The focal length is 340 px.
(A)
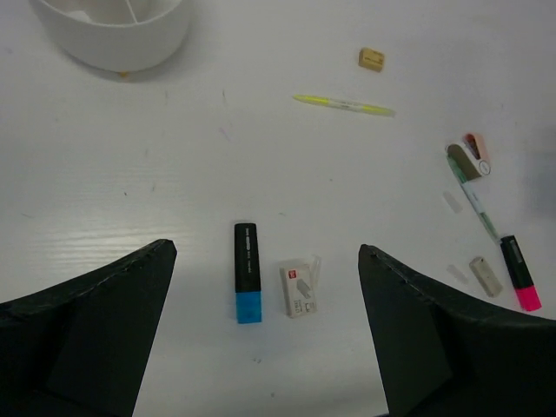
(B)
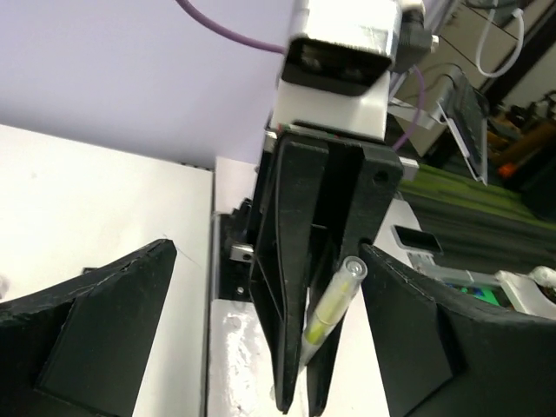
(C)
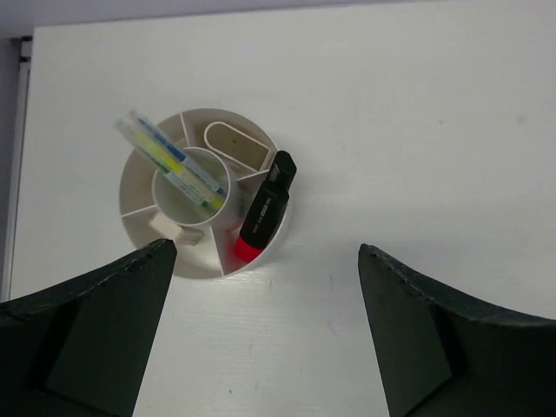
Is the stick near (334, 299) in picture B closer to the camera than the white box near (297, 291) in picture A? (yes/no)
Yes
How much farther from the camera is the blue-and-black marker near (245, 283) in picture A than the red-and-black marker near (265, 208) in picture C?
0.084 m
